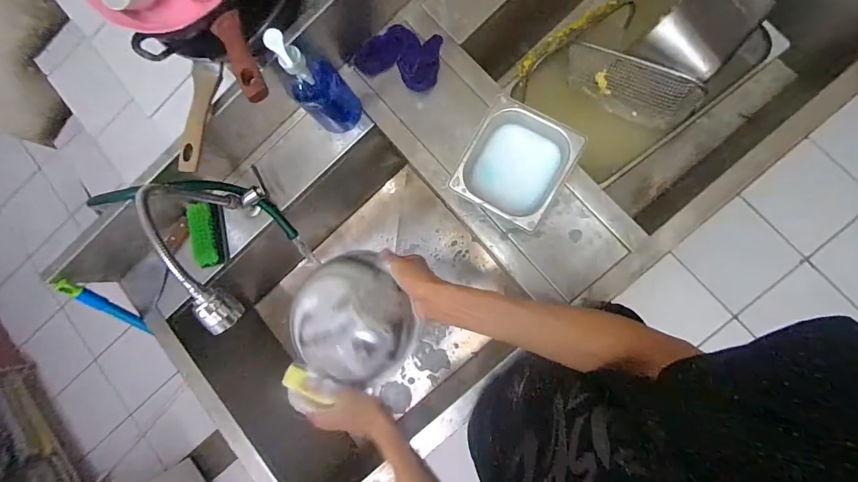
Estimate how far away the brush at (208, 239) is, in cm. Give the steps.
Edge pixels: (202, 202), (209, 267)
True span parallel to the image plane ~ 13.3 cm
Span in the image = sqrt((209 - 202)**2 + (267 - 202)**2) = 65 px
Focal length ~ 390 px
Depth = focal length * true span / span in the image = 390 * 13.3 / 65 = 79.8 cm
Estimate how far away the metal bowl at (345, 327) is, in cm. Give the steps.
Edge pixels: (353, 250), (353, 386)
True span parallel to the image plane ~ 17.9 cm
Span in the image = 386 - 250 = 136 px
Depth = focal length * true span / span in the image = 390 * 17.9 / 136 = 51.3 cm
